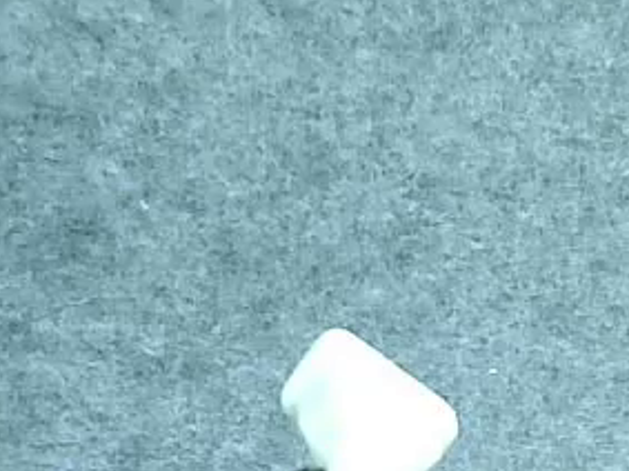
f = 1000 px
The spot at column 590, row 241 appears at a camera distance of 24.9 cm.
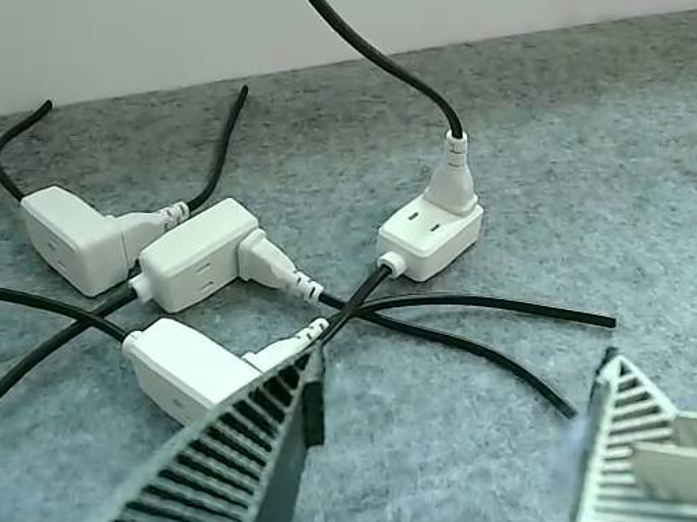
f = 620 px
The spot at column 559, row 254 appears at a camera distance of 29.8 cm.
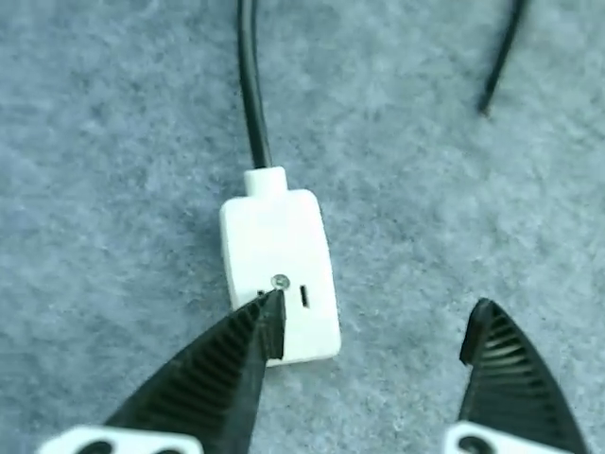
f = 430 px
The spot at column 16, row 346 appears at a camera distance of 15.2 cm.
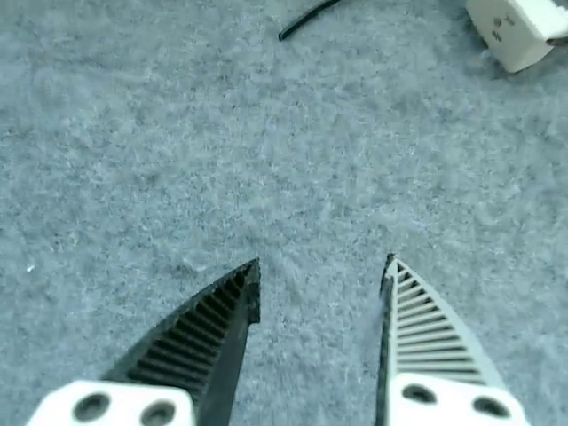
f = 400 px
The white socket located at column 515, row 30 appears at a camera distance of 19.0 cm.
